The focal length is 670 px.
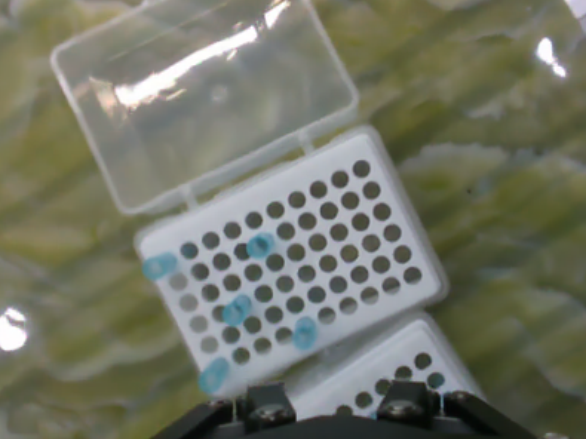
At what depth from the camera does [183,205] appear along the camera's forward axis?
35.1 cm

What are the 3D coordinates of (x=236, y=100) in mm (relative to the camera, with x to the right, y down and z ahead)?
(-29, -61, 346)

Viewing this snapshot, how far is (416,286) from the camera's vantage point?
291mm

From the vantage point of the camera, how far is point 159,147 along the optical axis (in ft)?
1.153

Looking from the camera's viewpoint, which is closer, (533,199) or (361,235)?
(361,235)

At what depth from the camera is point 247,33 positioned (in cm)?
34.2

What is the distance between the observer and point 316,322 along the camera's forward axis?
29.7 centimetres

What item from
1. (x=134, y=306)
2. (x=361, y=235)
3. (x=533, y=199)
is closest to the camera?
(x=361, y=235)

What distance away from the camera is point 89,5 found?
1.144ft

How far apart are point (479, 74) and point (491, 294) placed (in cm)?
11.4

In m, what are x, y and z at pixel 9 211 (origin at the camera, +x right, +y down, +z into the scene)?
(-0.146, -0.004, 0.361)

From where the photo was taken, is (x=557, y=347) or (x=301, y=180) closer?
(x=301, y=180)

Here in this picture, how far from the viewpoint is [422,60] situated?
0.336 metres

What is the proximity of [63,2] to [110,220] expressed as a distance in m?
0.113

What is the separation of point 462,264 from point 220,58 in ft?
0.537

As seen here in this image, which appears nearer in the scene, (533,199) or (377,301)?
(377,301)

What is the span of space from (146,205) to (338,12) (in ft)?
0.459

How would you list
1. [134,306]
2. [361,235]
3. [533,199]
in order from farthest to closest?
1. [134,306]
2. [533,199]
3. [361,235]

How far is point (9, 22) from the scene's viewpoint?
353mm

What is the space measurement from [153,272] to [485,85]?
18.7 centimetres

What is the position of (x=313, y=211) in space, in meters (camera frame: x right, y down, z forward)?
(0.009, -0.004, 0.293)

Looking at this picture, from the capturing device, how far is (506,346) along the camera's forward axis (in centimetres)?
34.5

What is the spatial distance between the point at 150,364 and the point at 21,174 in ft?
0.389
